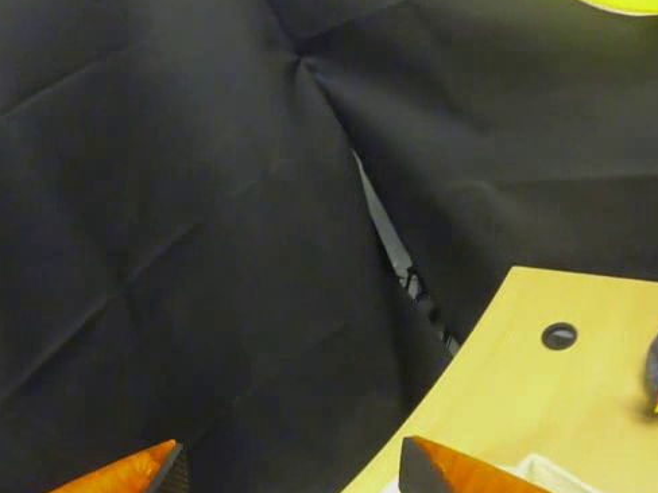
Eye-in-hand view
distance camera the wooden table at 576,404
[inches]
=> 19.1 in
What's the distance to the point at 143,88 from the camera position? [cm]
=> 67.0 cm
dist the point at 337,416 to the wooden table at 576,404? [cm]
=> 64.2 cm
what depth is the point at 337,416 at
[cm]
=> 99.6 cm
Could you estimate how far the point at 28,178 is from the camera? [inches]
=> 22.6 in
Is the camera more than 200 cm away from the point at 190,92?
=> No
